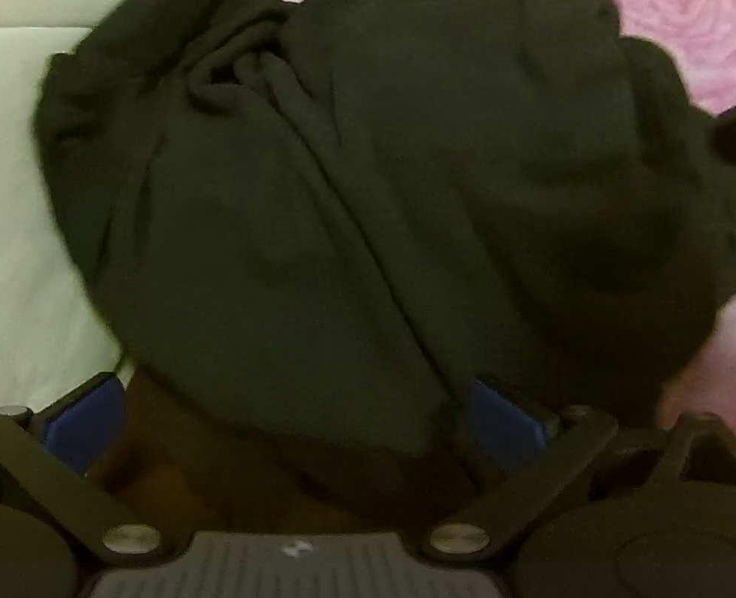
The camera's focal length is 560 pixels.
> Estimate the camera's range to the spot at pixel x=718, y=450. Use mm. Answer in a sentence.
It's 82mm away.
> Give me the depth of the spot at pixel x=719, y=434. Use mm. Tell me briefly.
Depth: 84mm.
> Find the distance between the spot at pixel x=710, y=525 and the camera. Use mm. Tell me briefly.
Depth: 62mm.
